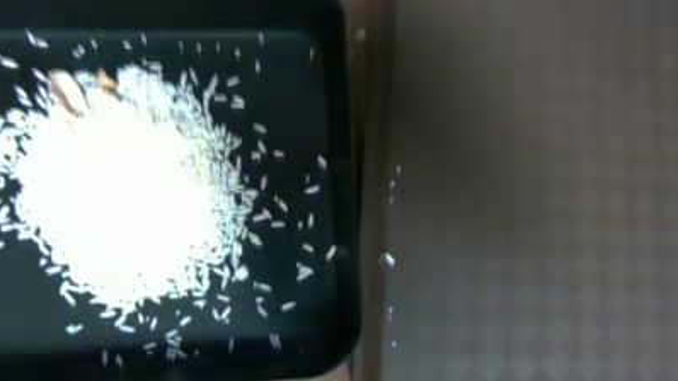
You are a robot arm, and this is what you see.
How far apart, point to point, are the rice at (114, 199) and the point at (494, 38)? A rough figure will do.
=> Roughly 22 centimetres.
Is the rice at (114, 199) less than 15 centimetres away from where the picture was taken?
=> No.
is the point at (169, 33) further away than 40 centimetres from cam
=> No.
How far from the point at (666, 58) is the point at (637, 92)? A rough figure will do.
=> Just about 3 centimetres.
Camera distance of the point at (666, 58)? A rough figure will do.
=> Approximately 31 centimetres.
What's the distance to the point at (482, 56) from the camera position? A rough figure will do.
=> The camera is 31 centimetres from the point at (482, 56).
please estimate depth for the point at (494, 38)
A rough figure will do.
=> The depth is 31 centimetres.
